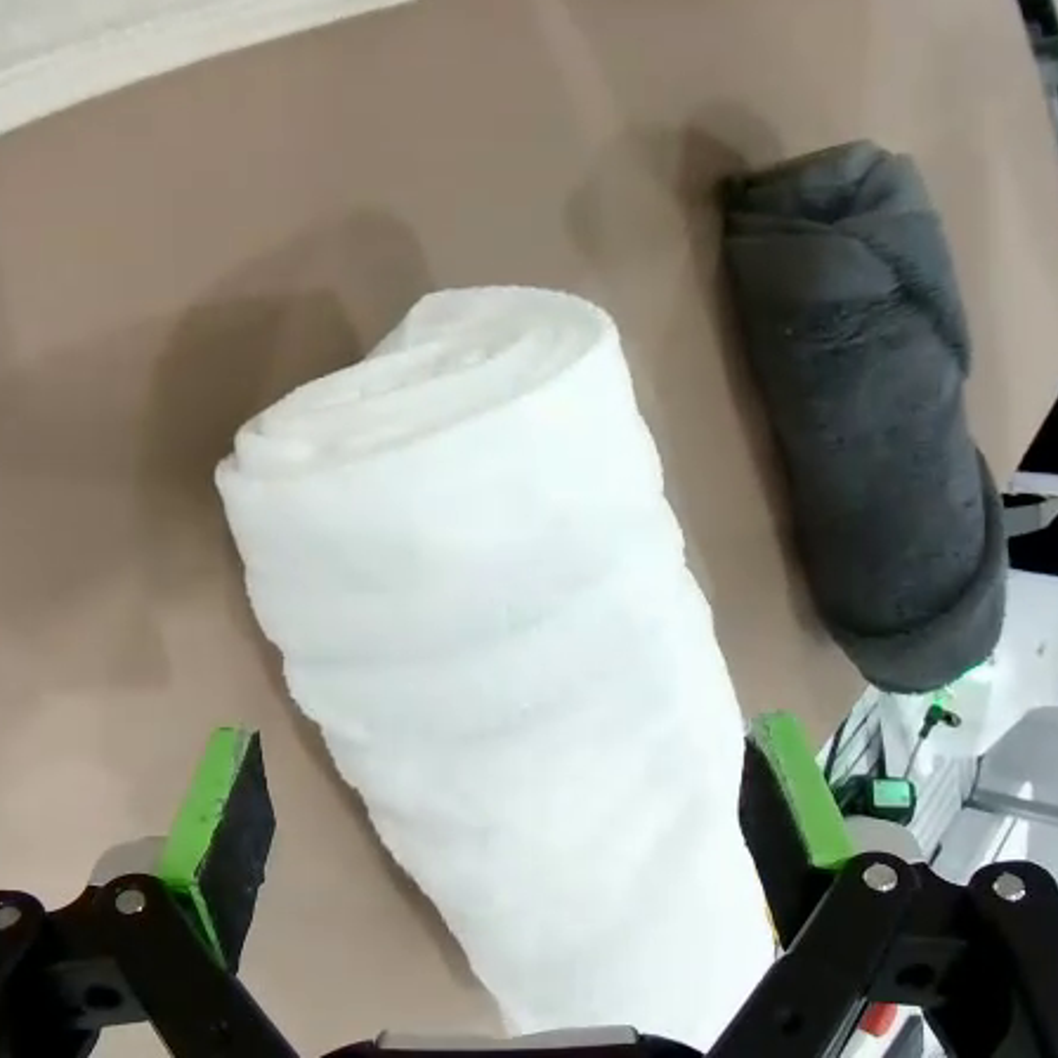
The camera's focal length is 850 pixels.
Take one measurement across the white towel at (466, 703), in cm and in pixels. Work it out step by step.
Actual span ≈ 8.7 cm
Edge pixels: (326, 750), (712, 623)
Span in pixels = √((712 − 326)² + (750 − 623)²) = 406 px
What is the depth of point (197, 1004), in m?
0.07
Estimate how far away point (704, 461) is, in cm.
28.2
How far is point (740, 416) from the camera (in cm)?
29.4
